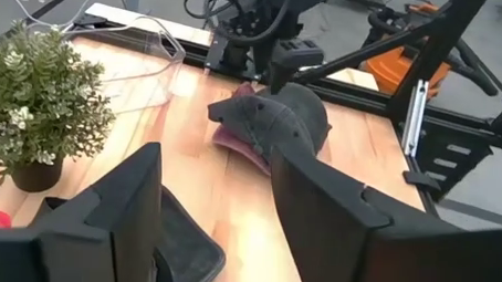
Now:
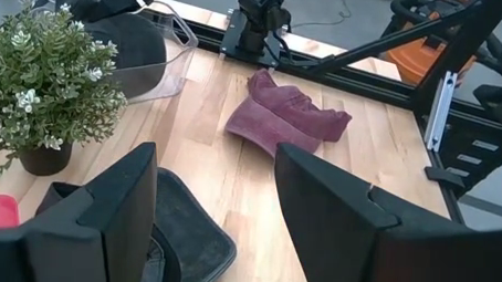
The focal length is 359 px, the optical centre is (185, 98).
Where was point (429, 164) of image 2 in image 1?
[407, 168]
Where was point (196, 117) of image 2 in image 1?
[183, 131]
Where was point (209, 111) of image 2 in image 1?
[195, 124]
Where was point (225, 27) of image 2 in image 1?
[208, 43]
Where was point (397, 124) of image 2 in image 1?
[376, 131]
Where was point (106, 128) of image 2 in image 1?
[97, 143]
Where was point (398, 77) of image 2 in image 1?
[375, 87]
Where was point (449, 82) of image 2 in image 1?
[421, 90]
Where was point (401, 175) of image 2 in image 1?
[381, 180]
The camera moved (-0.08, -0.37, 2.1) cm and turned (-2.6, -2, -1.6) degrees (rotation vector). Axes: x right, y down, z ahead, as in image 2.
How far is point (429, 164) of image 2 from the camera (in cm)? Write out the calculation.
Match in image 1: (407, 168)
Lens distortion: small
Corrected for the turn = (407, 168) rotated by (2.6, 2, 1.6) degrees = (421, 159)
Parallax in x = 421 - 429 = -8 px, too small to triangulate
Depth by eye ≈ 64.2 cm
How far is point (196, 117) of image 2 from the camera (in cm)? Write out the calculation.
Match in image 1: (183, 131)
Lens distortion: small
Corrected for the turn = (183, 131) rotated by (2.6, 2, 1.6) degrees = (195, 115)
Parallax in y = 115 - 117 = -2 px, too small to triangulate
Depth by eye ≈ 62.9 cm
